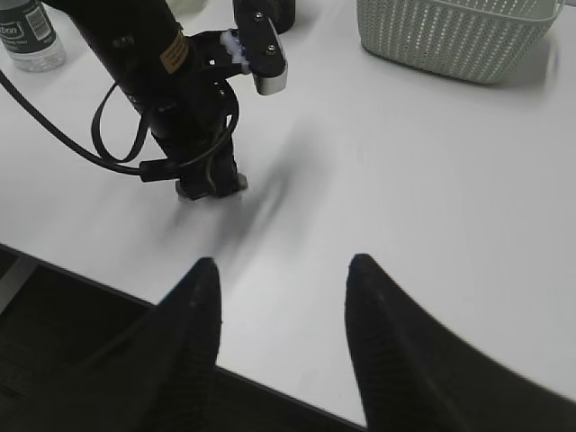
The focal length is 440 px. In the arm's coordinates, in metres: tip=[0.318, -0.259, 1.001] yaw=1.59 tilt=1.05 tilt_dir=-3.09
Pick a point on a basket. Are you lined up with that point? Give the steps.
Basket: at (474, 40)
Going straight down, the gripper lands at: (297, 422)
Gap right in the image ≈ 0.182 m
Gap up in the image ≈ 0.323 m
Image right, in the arm's axes = (cos(yaw), sin(yaw)) = (cos(1.59), sin(1.59)) = (-0.019, 1.000)
Image up, in the arm's axes = (-sin(yaw), cos(yaw)) = (-1.000, -0.019)
Move = gap right × image right + gap up × image up = 0.182 × (-0.019, 1.000) + 0.323 × (-1.000, -0.019) = (-0.326, 0.176) m
New position = tip + move = (0.318, -0.259) + (-0.326, 0.176) = (-0.008, -0.083) m
Length of the move = √((-0.326)² + 0.176²) = 0.370 m
Lined up (within 0.02 m)? 0.370 ≥ 0.02, so no
